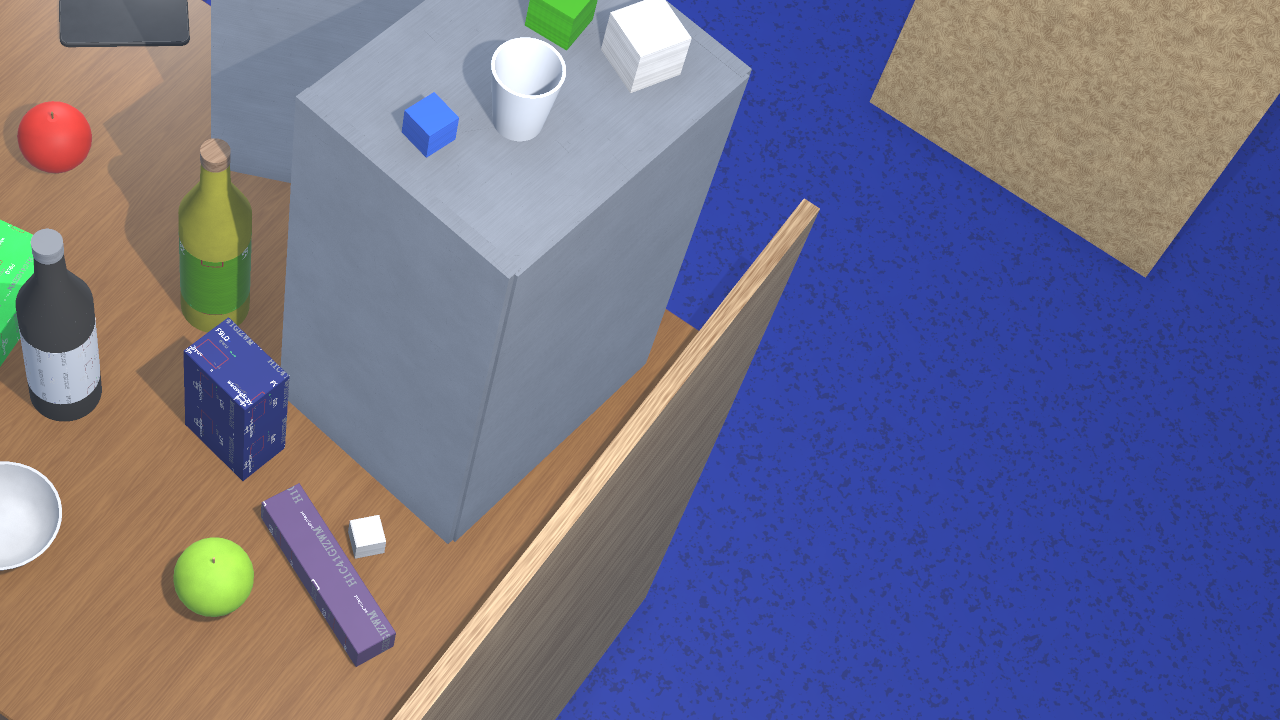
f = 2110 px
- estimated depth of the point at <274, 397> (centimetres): 216
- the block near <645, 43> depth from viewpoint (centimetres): 188
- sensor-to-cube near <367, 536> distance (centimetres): 222
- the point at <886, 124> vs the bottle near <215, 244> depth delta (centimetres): 139
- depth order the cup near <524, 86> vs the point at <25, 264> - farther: point at <25, 264>
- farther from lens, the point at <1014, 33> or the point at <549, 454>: point at <1014, 33>
